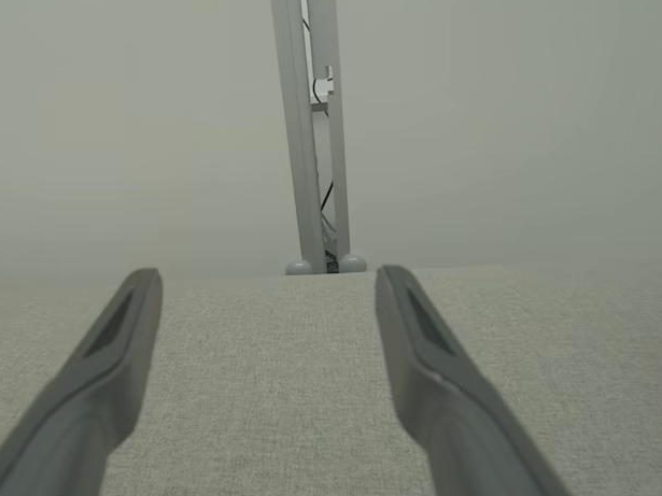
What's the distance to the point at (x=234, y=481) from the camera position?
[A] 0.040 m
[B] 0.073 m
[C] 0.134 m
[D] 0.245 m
D
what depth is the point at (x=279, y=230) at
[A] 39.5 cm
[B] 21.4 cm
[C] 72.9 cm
C
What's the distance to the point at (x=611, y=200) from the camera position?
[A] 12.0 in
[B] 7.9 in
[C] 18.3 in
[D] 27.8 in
D
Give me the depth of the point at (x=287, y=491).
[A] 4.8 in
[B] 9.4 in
B
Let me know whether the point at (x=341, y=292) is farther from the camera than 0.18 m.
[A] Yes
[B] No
A
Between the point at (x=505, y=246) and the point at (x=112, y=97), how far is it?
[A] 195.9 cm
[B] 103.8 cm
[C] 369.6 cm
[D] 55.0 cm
D
